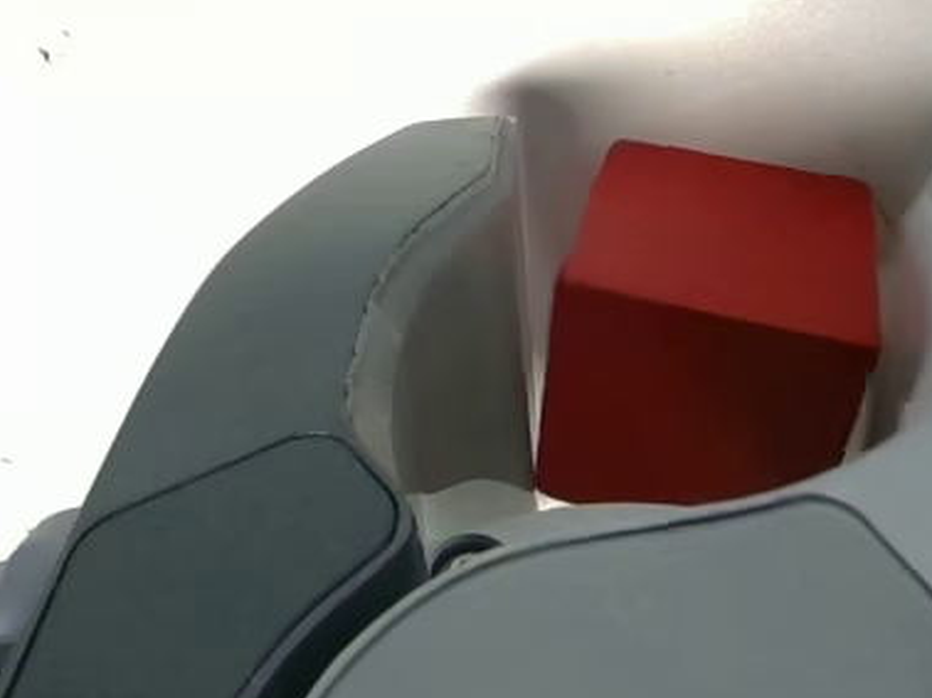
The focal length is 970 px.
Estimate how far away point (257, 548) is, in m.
0.068
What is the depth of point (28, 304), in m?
0.218
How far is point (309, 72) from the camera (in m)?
0.164
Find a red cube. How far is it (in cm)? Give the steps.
Position in the image: (716, 289)
Opposite edges: (552, 316), (875, 352)
Size in the image = sqrt((875 - 552)**2 + (352 - 316)**2) = 325 px
True size ~ 3.9 cm
Distance from the camera = focal length * true size / size in the image = 970 * 3.9 / 325 = 11.6 cm
